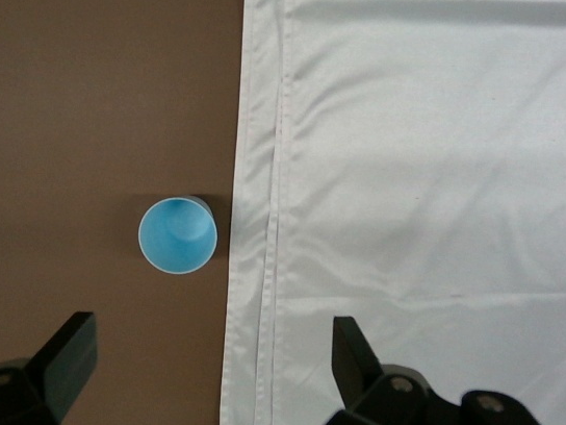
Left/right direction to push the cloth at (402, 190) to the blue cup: left.
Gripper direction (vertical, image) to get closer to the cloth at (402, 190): up.
